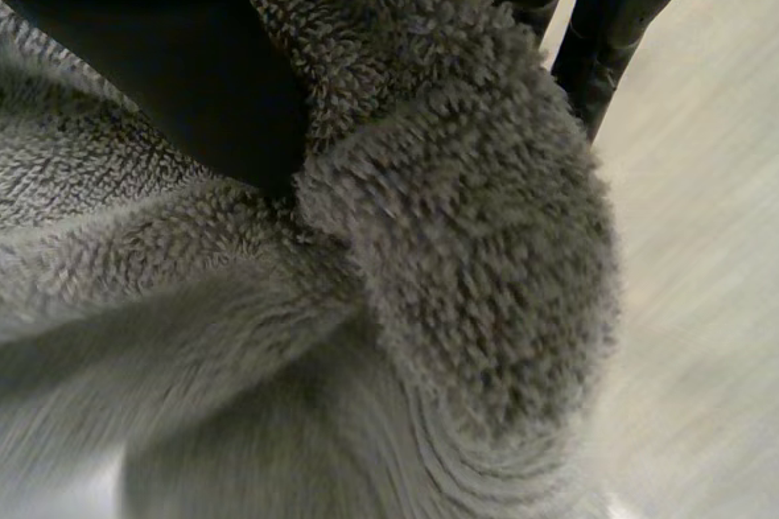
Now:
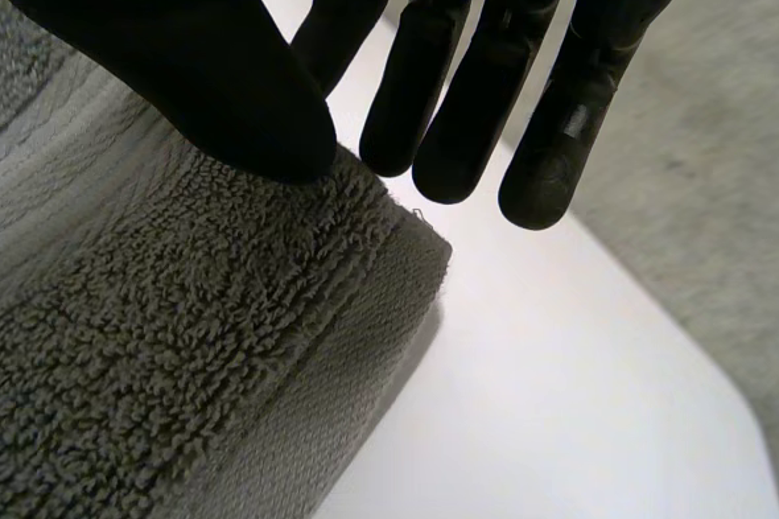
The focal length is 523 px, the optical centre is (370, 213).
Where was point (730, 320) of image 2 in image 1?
out of view
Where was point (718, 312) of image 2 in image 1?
out of view
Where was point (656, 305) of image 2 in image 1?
out of view
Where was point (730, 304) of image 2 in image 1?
out of view
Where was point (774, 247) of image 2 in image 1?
out of view
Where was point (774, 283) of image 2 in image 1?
out of view
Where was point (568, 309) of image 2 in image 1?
out of view
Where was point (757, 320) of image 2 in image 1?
out of view
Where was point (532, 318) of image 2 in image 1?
out of view
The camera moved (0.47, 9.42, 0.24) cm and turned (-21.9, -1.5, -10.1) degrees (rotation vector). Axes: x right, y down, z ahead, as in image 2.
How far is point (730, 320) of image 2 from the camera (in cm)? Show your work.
In image 1: out of view, so can't triangulate
Depth by eye ≈ 52.0 cm
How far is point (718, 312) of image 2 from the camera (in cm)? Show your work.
In image 1: out of view, so can't triangulate
Depth by eye ≈ 52.4 cm
